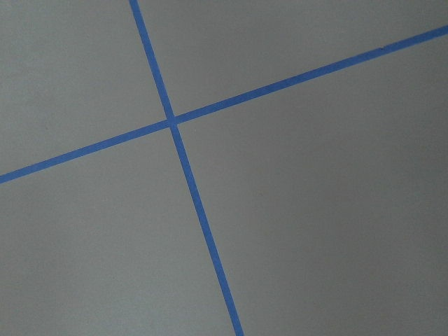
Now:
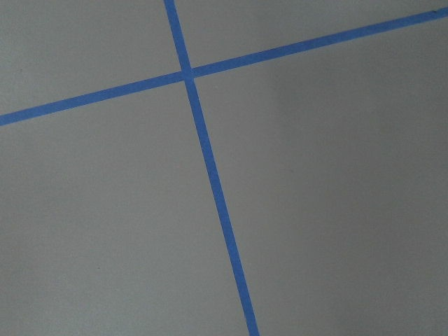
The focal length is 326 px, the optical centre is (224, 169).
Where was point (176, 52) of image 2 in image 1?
[161, 104]
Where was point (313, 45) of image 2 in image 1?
[277, 87]
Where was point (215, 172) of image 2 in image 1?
[200, 201]
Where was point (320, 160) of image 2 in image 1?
[288, 186]
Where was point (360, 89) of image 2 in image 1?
[320, 122]
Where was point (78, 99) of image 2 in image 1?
[86, 149]
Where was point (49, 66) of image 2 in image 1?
[63, 123]
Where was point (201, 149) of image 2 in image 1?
[187, 183]
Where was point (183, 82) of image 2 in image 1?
[168, 128]
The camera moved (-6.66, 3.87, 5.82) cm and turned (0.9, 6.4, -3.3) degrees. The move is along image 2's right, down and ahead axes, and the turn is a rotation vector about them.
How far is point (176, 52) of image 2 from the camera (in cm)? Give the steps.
Same point in image 1: (161, 104)
Lens distortion: small
With the camera's turn undone = (161, 104) rotated by (-0.9, -6.4, 3.3) degrees = (126, 103)
Parallax in y = 103 − 52 = 51 px
Pixels from centre = 103 − 169 = -66 px
Depth = (focal length × move down − pixels from centre × move ahead) ÷ parallax = (326 × 3.87 − (-66) × 5.82) ÷ 51 = (1261.62 − (-384.12)) ÷ 51 = 1645.74 ÷ 51 = 32.3 cm
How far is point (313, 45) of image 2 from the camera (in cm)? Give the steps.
Same point in image 1: (277, 87)
Lens distortion: small
With the camera's turn undone = (277, 87) rotated by (-0.9, -6.4, 3.3) degrees = (244, 96)
Parallax in x = 244 − 313 = -69 px
Pixels from centre = 244 − 224 = 20 px
Depth = (focal length × move right − pixels from centre × move ahead) ÷ parallax = (326 × (-6.66) − 20 × 5.82) ÷ (-69) = (-2171.16 − 116.4) ÷ (-69) = -2287.56 ÷ (-69) = 33.2 cm
